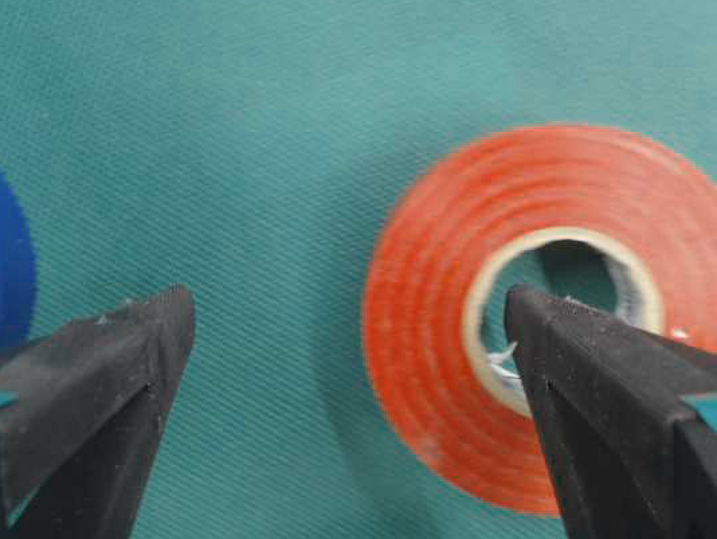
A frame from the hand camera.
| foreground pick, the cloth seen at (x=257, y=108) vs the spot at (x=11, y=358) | spot at (x=11, y=358) |
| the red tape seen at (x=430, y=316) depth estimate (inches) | 6.5 |
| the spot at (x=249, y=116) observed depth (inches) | 7.0 |
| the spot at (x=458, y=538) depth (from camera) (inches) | 7.5 |
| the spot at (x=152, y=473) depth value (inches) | 7.4 |
